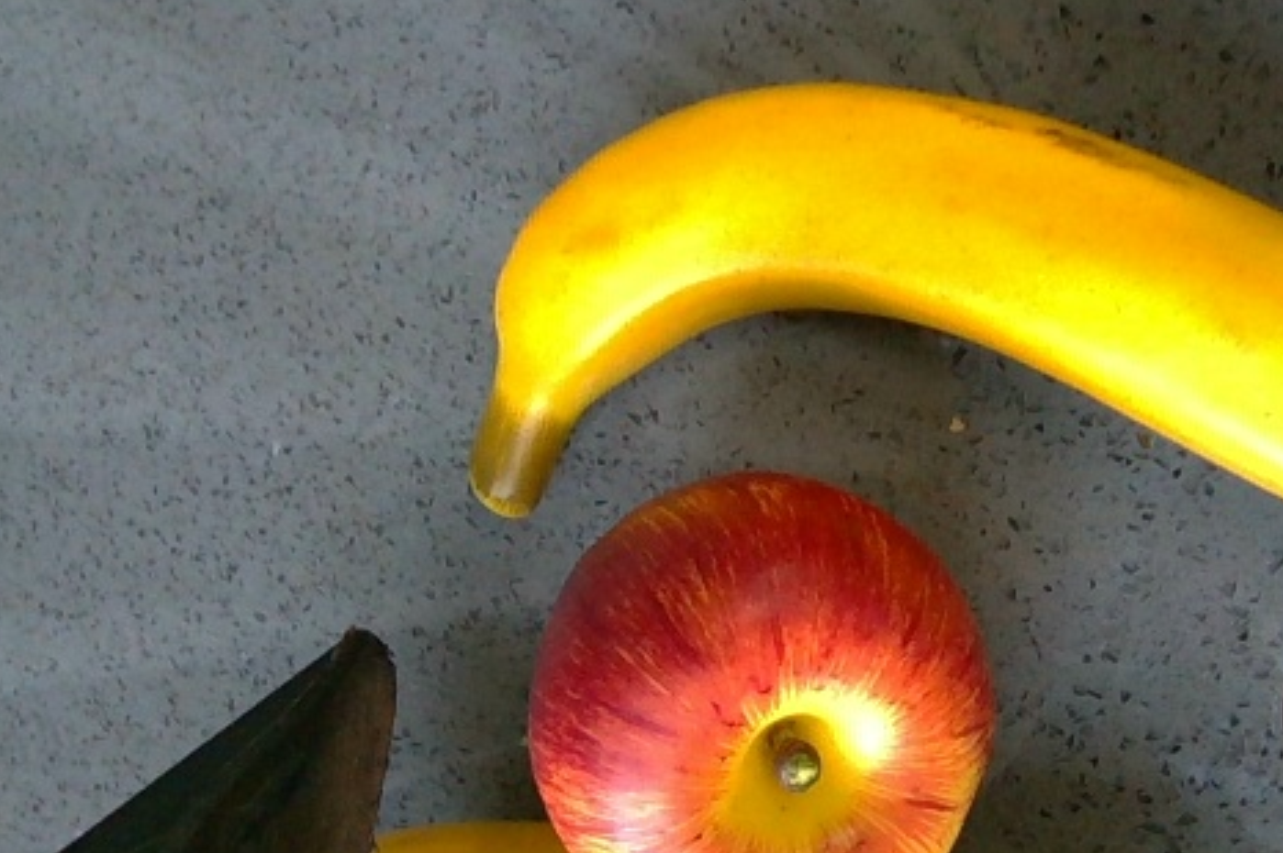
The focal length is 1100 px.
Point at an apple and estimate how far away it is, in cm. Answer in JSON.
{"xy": [764, 708], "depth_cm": 15.3}
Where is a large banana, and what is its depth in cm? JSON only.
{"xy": [1014, 232], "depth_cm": 16.9}
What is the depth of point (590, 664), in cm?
15.4
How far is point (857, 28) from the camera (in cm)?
22.2
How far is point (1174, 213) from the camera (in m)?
0.16
